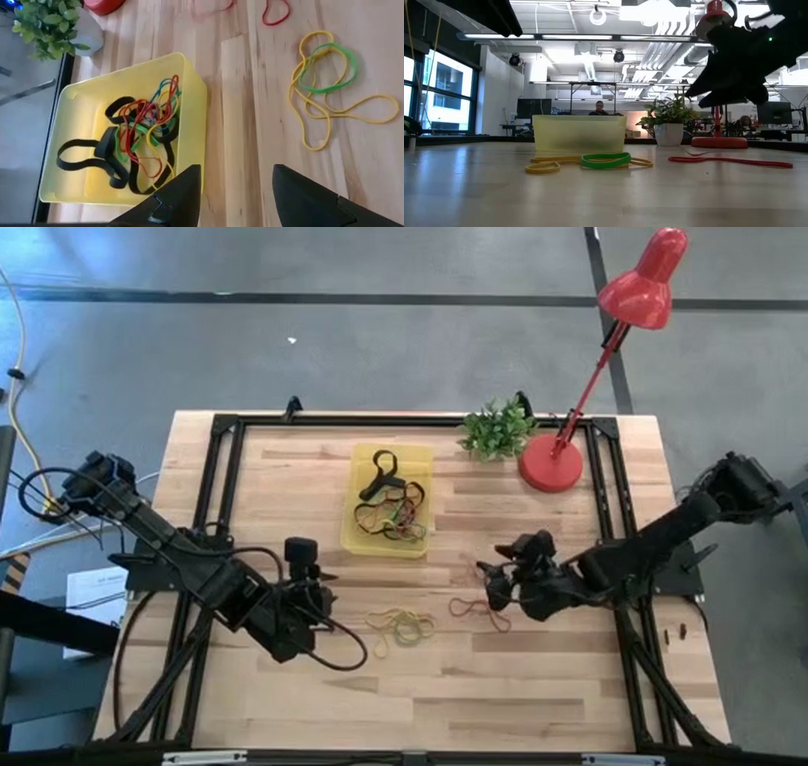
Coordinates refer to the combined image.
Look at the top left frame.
Do the fingers need to come up or go down in the wrist cam's view to aim at the yellow bin near 69,185? Tell me briefly. -> Down, in the camera frame.
What advance is still needed to bring the fingertips level with the yellow bin near 69,185? Tell me briefly. -> Estimated 0.239 m.
Does the end effector need a leftward or rightward shift to align with the yellow bin near 69,185? Answer in a sentence. -> Pretty sure it's left.
